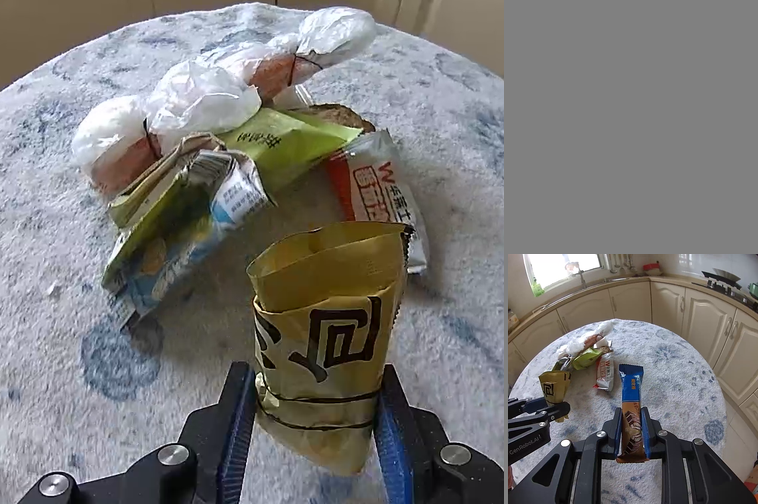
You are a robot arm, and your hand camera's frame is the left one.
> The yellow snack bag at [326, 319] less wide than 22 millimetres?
no
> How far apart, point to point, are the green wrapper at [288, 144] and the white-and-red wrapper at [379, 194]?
The Euclidean distance from the green wrapper at [288, 144] to the white-and-red wrapper at [379, 194] measures 48 millimetres.
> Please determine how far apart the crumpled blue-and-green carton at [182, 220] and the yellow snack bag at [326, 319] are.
In the real scene, the crumpled blue-and-green carton at [182, 220] and the yellow snack bag at [326, 319] are separated by 84 millimetres, point to point.
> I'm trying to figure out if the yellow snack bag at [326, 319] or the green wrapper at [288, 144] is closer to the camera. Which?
Looking at the yellow snack bag at [326, 319] and the green wrapper at [288, 144], the camera sits closer to the yellow snack bag.
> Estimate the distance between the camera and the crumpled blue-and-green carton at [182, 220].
The camera is separated from the crumpled blue-and-green carton at [182, 220] by 153 millimetres.
